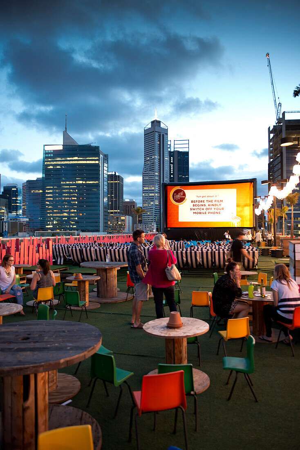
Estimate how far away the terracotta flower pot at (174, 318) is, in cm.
331.1
